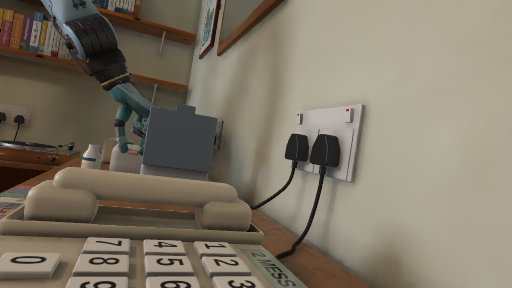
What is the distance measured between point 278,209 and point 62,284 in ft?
1.572

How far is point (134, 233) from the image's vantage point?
0.845ft

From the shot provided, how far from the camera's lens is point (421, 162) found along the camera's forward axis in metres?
0.333

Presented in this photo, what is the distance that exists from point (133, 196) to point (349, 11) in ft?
1.394

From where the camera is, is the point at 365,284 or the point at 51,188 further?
the point at 365,284

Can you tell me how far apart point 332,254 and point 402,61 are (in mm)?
274

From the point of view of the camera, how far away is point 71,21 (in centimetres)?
60.0

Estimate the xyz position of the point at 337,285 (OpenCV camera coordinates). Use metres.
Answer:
(0.086, 0.149, 0.332)

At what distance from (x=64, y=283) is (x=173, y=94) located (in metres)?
2.007

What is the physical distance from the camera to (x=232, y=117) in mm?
1025

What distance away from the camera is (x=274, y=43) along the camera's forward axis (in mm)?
778

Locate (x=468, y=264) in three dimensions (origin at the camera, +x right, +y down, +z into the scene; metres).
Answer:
(0.185, 0.105, 0.273)

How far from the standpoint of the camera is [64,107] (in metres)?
1.868

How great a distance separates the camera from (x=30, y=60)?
1780mm

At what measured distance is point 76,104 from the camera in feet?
6.201

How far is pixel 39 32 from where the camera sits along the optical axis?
5.436 ft

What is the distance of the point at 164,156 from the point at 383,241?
448 millimetres

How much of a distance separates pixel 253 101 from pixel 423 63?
54.4 centimetres

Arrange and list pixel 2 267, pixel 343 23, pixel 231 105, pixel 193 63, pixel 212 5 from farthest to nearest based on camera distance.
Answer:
pixel 193 63
pixel 212 5
pixel 231 105
pixel 343 23
pixel 2 267

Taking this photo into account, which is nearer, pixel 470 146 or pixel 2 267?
pixel 2 267

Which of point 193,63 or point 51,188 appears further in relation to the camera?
point 193,63

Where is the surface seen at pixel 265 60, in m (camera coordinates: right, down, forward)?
(0.025, -0.217, 0.819)

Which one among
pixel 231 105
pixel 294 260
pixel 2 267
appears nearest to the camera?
pixel 2 267
